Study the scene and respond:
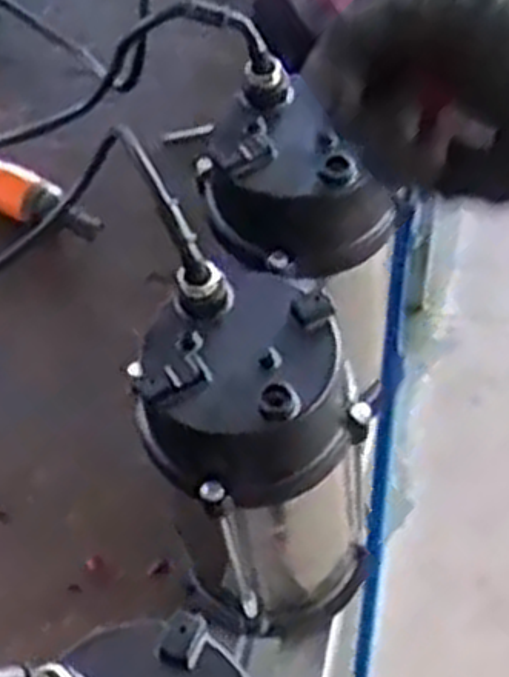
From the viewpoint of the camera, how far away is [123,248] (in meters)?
1.01

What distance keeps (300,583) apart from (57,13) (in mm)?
717

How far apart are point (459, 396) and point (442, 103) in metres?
1.34

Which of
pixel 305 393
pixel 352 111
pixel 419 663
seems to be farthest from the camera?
pixel 419 663

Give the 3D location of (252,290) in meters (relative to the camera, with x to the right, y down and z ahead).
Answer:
(-0.001, -0.027, 0.666)

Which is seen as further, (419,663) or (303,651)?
(419,663)

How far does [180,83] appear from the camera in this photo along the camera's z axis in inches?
40.71

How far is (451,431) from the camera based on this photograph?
1.75m

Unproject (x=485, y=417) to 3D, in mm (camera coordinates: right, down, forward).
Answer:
(348, 119, 1745)

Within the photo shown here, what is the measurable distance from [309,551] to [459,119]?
1.410ft

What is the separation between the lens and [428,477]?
1.73 metres

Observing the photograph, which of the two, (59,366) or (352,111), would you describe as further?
(59,366)

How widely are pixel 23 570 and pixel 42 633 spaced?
4.7cm

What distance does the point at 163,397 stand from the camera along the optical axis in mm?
627

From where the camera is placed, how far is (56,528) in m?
0.84

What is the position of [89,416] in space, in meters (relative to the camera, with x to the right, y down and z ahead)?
(-0.137, 0.065, 0.984)

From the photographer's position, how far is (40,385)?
3.230ft

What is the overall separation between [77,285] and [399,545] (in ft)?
2.84

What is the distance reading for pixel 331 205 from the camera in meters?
0.71

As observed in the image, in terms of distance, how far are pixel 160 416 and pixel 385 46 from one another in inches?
10.30

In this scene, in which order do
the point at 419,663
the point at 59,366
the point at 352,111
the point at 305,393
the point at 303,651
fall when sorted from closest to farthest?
the point at 352,111 → the point at 305,393 → the point at 303,651 → the point at 59,366 → the point at 419,663

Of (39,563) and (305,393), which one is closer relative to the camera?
(305,393)

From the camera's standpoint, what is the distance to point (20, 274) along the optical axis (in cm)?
96.7
